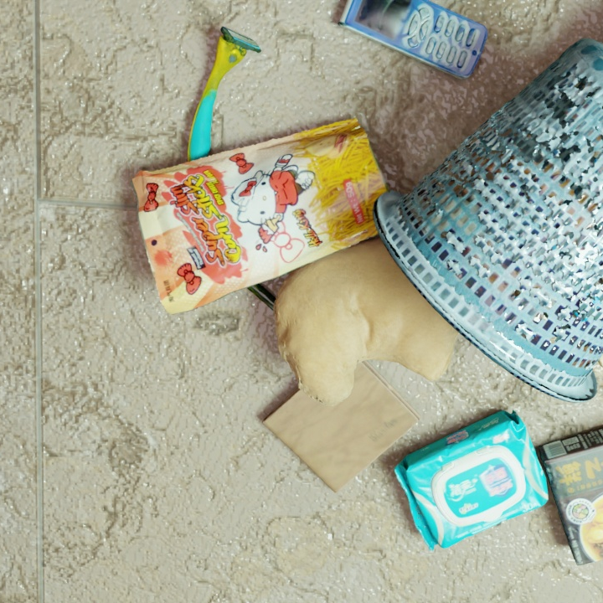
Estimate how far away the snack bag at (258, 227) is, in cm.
65.4
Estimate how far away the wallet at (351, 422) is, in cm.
72.0
